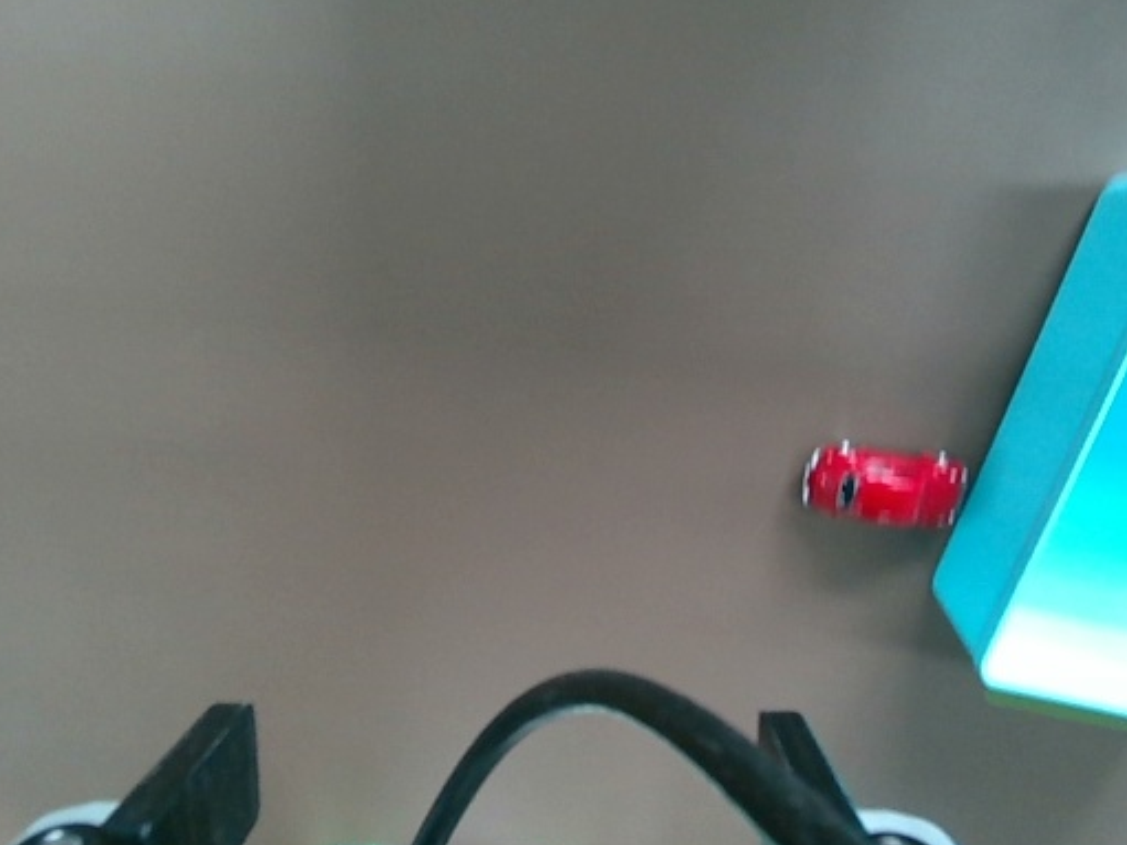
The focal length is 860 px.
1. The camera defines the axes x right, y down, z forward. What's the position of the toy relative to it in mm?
(174, 39, 477)
